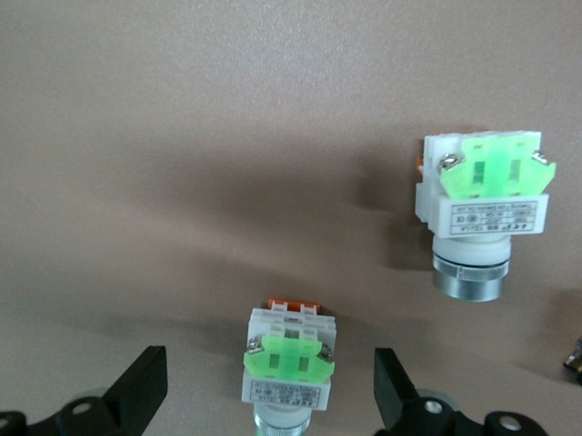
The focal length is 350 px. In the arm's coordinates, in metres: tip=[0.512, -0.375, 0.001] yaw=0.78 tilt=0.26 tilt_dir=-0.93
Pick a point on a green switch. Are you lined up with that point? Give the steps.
Green switch: at (287, 361)
Going straight down, the gripper lands at: (271, 355)
Error right in the picture ≈ 0.009 m
Error up in the picture ≈ 0.012 m
Picture right, in the arm's axes = (cos(yaw), sin(yaw)) = (cos(0.78), sin(0.78)) = (0.711, 0.703)
Picture up, in the arm's axes = (-sin(yaw), cos(yaw)) = (-0.703, 0.711)
Move = error right * picture right + error up * picture up = 0.009 * (0.711, 0.703) + 0.012 * (-0.703, 0.711) = (-0.002, 0.015) m
Goal = tip + move = (0.512, -0.375) + (-0.002, 0.015) = (0.510, -0.360) m
Distance to move = sqrt((-0.002)^2 + 0.015^2) = 0.015 m
Lined up (within 0.02 m)? 0.015 < 0.02, so yes
